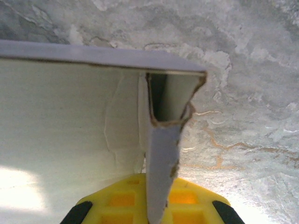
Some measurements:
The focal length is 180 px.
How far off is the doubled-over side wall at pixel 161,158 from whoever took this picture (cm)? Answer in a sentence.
From where the picture was taken, the doubled-over side wall at pixel 161,158 is about 5.3 cm away.
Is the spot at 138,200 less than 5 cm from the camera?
No
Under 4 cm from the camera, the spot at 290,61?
No
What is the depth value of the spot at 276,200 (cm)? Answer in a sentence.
The scene depth at the spot at 276,200 is 12.8 cm.
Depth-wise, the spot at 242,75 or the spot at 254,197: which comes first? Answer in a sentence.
Of the spot at 242,75 and the spot at 254,197, the one in front from the camera's view is the spot at 242,75.
